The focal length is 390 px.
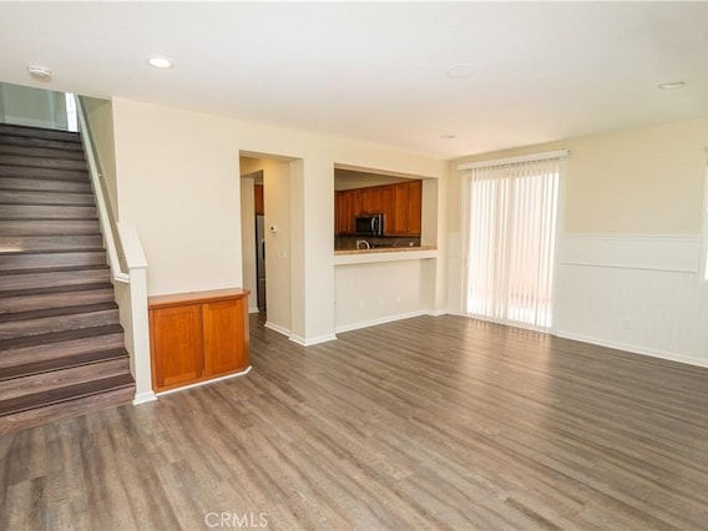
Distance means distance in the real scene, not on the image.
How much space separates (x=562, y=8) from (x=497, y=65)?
0.67 m

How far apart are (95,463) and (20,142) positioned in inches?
188

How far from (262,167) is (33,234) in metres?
2.75

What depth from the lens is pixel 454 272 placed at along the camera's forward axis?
6536mm

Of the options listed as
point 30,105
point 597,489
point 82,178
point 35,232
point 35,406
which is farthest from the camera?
point 30,105

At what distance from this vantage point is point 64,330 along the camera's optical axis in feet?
11.2

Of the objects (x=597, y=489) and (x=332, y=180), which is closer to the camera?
(x=597, y=489)

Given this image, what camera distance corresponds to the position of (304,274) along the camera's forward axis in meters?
4.78

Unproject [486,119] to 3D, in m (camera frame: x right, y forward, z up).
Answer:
(1.34, 3.98, 1.49)

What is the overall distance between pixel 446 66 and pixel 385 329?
12.3ft

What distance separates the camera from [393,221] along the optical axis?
7.32 meters

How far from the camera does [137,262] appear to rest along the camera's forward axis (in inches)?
121

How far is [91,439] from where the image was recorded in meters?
2.60

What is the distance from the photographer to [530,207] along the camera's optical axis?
546 centimetres

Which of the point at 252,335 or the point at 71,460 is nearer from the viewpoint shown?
the point at 71,460

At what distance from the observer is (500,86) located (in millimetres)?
3064

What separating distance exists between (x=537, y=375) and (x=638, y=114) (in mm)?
2766

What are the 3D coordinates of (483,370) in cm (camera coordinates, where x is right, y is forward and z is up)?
(132, 403, -108)

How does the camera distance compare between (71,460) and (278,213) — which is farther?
(278,213)

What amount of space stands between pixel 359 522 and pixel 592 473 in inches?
58.2

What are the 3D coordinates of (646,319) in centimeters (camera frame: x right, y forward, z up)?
(336, 460, -62)

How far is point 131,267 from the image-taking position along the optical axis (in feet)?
9.95

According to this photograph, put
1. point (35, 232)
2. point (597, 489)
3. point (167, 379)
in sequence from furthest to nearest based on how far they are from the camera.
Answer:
1. point (35, 232)
2. point (167, 379)
3. point (597, 489)
